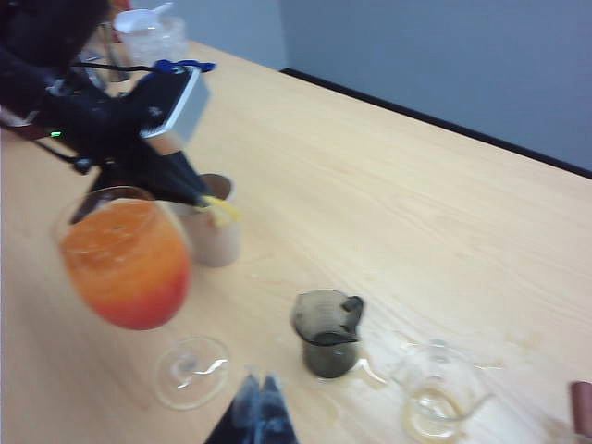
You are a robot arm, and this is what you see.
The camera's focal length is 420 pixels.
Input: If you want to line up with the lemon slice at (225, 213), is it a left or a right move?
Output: Left
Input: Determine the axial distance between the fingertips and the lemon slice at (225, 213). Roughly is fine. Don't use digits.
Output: Three hundred twenty-seven millimetres
